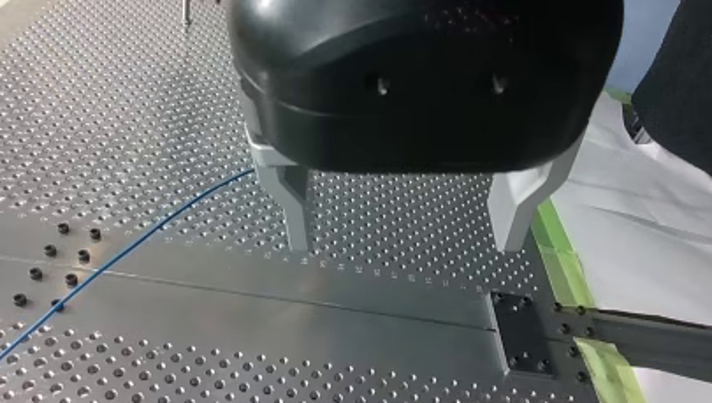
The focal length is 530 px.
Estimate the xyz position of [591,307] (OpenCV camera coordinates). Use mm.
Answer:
(273, 123, 615)

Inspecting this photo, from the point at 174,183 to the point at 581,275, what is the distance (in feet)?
1.64

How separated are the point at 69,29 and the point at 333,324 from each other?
632 millimetres

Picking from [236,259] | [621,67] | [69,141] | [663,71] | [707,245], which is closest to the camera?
[236,259]

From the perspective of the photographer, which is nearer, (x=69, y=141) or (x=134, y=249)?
(x=134, y=249)

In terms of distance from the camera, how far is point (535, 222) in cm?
71.7

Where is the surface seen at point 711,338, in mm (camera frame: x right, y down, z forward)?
(422, 163, 625)

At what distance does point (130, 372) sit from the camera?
433mm

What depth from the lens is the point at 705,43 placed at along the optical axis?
0.93m

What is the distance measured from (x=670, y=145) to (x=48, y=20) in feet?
3.55

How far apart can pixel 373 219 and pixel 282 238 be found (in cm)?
12.1

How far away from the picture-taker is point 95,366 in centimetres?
43.2

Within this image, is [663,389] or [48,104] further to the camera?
[48,104]

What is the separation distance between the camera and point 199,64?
32.60 inches

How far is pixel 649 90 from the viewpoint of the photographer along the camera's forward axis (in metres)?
1.07

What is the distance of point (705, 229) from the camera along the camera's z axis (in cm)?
81.8

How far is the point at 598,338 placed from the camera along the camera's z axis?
1.918 ft
